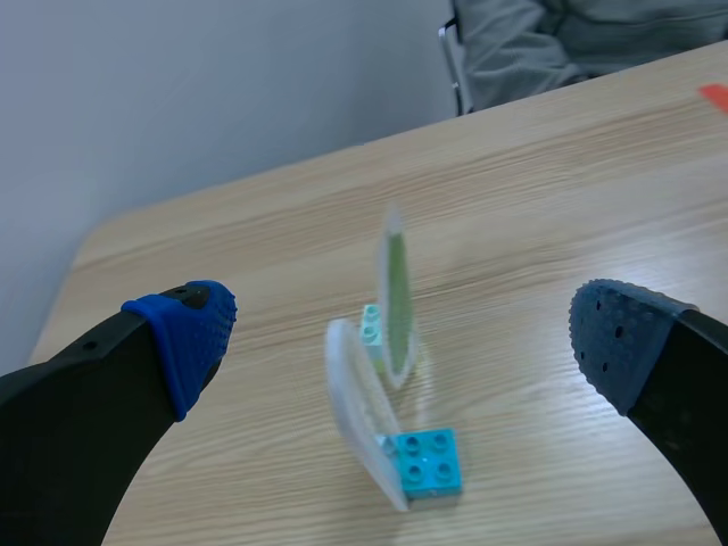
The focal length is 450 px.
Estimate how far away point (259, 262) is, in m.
0.42
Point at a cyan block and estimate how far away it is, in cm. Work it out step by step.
Pixel: (427, 462)
Edge pixels: (417, 432), (424, 497)
Size in the image = sqrt((424 - 417)^2 + (497 - 432)^2) = 65 px
Real size ≈ 3.6 cm
Depth = focal length * real size / size in the image = 450 * 3.6 / 65 = 24.9 cm
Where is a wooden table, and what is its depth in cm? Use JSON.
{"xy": [546, 192], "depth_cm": 38.0}
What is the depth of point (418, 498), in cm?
25.9
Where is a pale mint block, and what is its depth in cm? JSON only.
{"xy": [371, 327], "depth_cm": 30.2}
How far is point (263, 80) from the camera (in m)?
0.61
